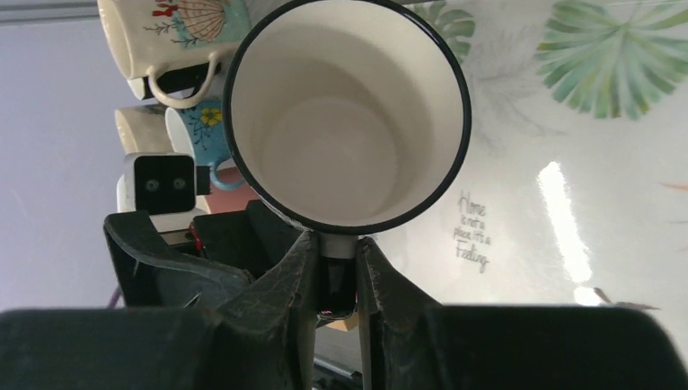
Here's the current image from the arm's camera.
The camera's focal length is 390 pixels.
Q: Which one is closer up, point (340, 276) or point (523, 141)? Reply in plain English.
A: Of point (523, 141) and point (340, 276), the one nearer the lens is point (340, 276).
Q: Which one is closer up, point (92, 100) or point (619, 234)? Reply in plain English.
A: Of point (619, 234) and point (92, 100), the one nearer the lens is point (619, 234).
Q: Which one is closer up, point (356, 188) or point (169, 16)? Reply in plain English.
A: Of point (169, 16) and point (356, 188), the one nearer the lens is point (356, 188).
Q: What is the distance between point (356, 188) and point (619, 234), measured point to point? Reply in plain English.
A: A string stretched from point (356, 188) to point (619, 234) would measure 158 mm.
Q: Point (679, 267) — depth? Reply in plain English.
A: The range from the camera to point (679, 267) is 195 mm.
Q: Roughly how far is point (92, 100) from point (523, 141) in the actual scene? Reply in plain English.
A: The distance from point (92, 100) to point (523, 141) is 762 mm.
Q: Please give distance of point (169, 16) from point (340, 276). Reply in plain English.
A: The vector from point (169, 16) to point (340, 276) has a length of 377 mm.
